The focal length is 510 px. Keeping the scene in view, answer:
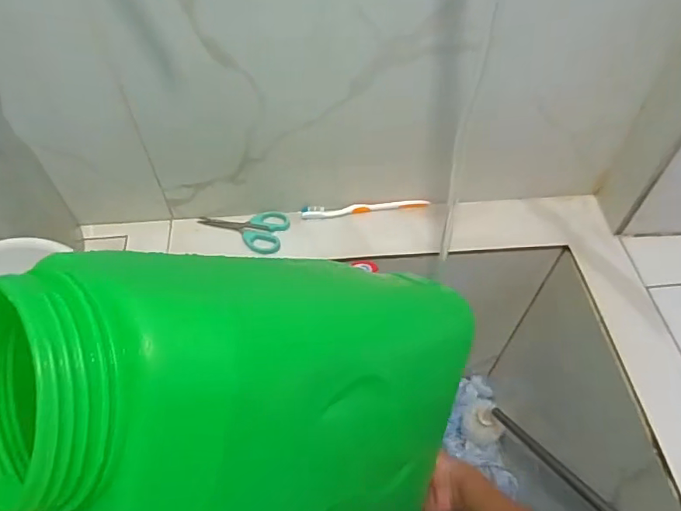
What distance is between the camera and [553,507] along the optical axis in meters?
0.795

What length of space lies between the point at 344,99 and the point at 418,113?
0.095 metres

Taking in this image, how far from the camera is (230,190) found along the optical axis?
0.676 metres

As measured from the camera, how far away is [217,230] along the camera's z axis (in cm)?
69.2

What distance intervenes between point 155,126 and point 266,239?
0.193m

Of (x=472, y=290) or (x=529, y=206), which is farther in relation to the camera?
(x=472, y=290)

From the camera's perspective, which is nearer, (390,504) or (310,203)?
(390,504)

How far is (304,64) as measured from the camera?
1.734 ft

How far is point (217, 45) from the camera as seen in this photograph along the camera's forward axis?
508 millimetres

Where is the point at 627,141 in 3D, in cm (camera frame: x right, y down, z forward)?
(35.5, -14.1, 63.1)

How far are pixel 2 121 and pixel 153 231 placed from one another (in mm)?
214

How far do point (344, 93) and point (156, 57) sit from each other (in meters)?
0.199

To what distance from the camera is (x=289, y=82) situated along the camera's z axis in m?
0.545

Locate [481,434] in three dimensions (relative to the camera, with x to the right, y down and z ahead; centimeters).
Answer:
(24.7, 31.3, 89.2)

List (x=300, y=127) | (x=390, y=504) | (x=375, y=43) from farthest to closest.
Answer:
(x=300, y=127), (x=375, y=43), (x=390, y=504)

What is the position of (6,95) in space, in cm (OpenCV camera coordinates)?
(-35.3, -16.9, 54.0)

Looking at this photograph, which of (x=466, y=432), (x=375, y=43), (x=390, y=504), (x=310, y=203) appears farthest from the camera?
(x=466, y=432)

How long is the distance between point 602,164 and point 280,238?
435mm

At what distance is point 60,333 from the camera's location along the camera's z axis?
227mm

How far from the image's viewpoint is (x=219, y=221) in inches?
27.68

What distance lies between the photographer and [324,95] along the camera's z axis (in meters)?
0.565

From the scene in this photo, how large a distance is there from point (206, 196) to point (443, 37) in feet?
1.160

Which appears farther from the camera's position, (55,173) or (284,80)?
(55,173)
